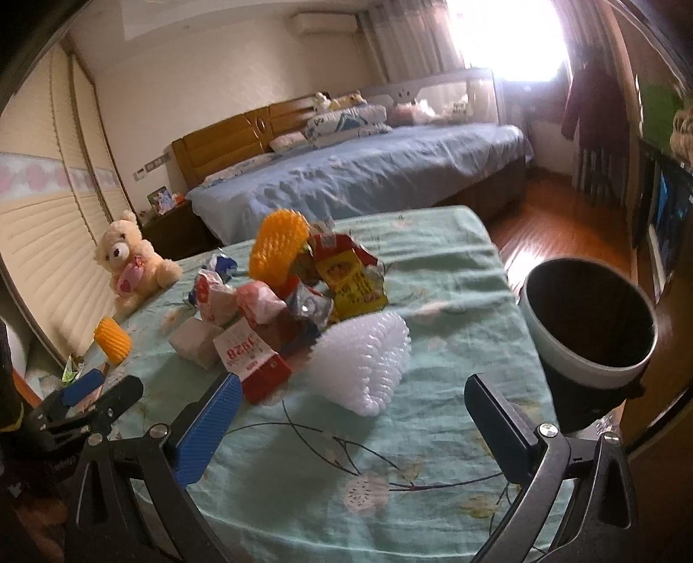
<question>How much deeper does the spot at (176, 139) sit in the image than the spot at (299, 348)? Reply in plain English.</question>
<answer>Approximately 144.0 centimetres.</answer>
<question>How much deeper does the spot at (171, 234) sit in the image than the spot at (407, 159)? Reply in plain English.</question>
<answer>Approximately 99.8 centimetres.</answer>
<question>How much deeper does the spot at (484, 344) sit in the image than the spot at (430, 490)? Reply in plain English.</question>
<answer>Approximately 7.6 centimetres.</answer>
<question>Say the depth of the spot at (354, 80). Reply in plain English.</question>
<answer>Estimated at 244.9 centimetres.</answer>
<question>Say how far the spot at (484, 344) is from the spot at (176, 139). Reply in plain English.</question>
<answer>It comes to 267.8 centimetres.</answer>
<question>How far is the spot at (430, 490) to the spot at (407, 159)? Reply in plain English.</question>
<answer>My estimate is 84.9 centimetres.</answer>
